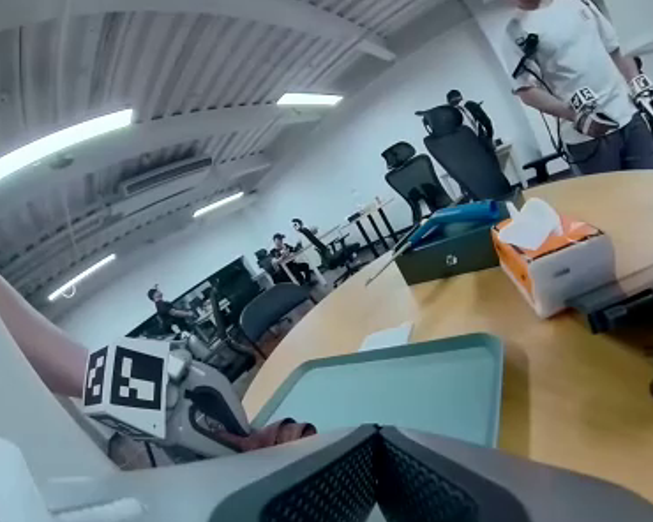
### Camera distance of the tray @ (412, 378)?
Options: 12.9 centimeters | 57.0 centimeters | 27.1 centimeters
27.1 centimeters

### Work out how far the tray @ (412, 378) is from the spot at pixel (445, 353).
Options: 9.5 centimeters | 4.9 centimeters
4.9 centimeters

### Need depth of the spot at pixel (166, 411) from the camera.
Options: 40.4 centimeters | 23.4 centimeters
23.4 centimeters

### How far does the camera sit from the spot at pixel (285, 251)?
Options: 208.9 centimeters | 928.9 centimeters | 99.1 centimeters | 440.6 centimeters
440.6 centimeters

